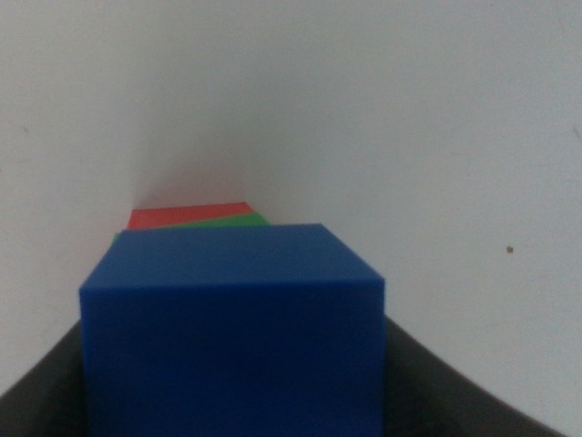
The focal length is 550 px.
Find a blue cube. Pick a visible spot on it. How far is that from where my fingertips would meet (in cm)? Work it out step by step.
Where the fingertips would meet: pixel (236, 361), depth ≈ 11.9 cm
Blue cube: pixel (233, 328), depth ≈ 9.5 cm
Forward = object depth - fingertip depth = 9.5 - 11.9 = -2.4 cm
Right of the fingertips ≈ -0.1 cm
Down from the fingertips ≈ -1.2 cm
Straight-line distance = √(forward² + right² + down²) = √((-2.4)² + (-0.1)² + (-1.2)²) = 2.7 cm
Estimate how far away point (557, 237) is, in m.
0.263
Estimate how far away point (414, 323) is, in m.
0.260
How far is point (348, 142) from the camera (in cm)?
24.3
